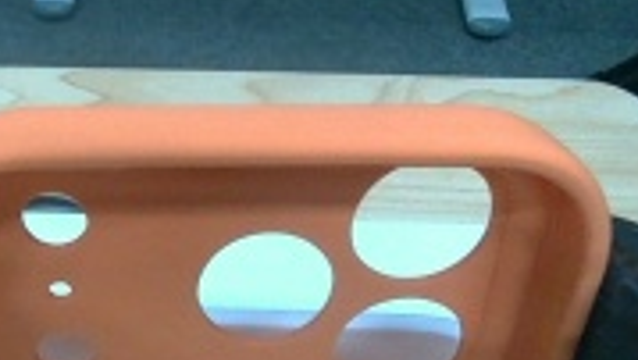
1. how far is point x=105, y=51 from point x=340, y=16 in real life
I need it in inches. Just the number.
16.4
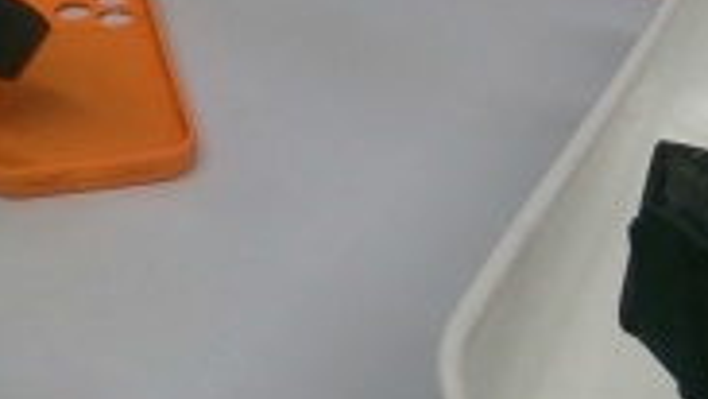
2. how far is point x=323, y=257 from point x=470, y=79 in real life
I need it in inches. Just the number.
4.9
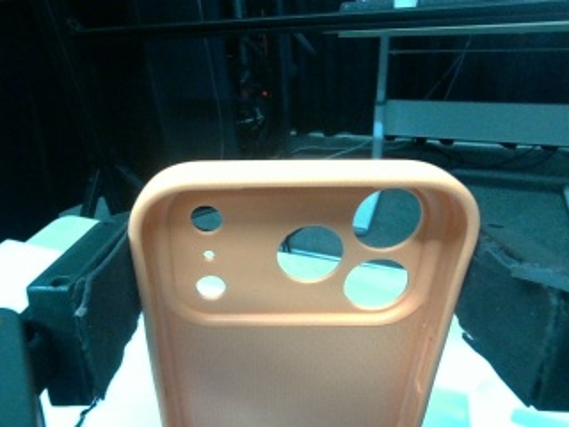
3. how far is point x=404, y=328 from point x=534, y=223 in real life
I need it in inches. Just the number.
64.9
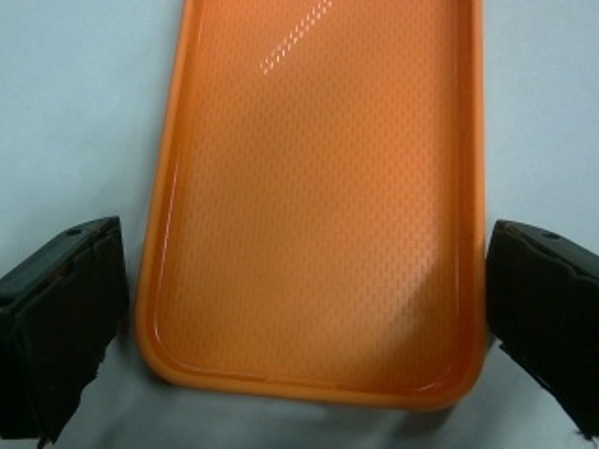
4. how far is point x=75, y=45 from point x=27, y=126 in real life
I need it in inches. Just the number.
1.1
